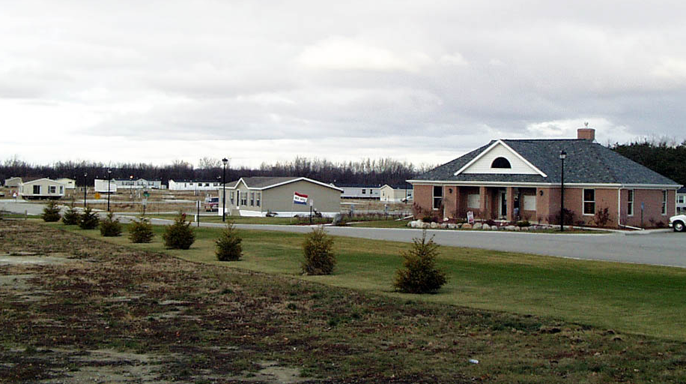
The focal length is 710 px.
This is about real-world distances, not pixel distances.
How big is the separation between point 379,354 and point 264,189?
5428cm

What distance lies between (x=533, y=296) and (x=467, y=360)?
19.7ft

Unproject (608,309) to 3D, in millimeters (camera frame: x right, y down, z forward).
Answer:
(4921, 2173, 13012)

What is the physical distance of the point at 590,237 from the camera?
36675mm

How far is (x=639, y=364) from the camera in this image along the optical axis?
8.82 metres

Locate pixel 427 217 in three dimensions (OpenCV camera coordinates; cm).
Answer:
(571, 175, 4783)

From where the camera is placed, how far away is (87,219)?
44293mm

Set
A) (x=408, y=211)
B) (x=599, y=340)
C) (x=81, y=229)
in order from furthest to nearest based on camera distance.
(x=408, y=211) > (x=81, y=229) > (x=599, y=340)

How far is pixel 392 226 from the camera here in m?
48.0

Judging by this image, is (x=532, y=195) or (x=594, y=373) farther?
(x=532, y=195)

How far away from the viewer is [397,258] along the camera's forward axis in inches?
934

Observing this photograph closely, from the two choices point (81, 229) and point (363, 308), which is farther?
point (81, 229)

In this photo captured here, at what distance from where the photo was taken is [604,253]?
26.8 metres

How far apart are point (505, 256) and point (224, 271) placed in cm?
1015

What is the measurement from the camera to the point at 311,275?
18.9 m

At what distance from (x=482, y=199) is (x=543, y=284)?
31900 mm

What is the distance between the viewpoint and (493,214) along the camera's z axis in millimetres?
48732

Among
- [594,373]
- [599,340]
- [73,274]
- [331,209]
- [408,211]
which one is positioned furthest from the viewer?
[408,211]

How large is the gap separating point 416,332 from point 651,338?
3.49 meters

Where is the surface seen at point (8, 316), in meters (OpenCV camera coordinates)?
(-5.83, 2.17, 12.45)

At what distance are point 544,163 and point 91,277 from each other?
121 feet

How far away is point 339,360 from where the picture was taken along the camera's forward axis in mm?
9323

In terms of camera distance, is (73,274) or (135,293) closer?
(135,293)
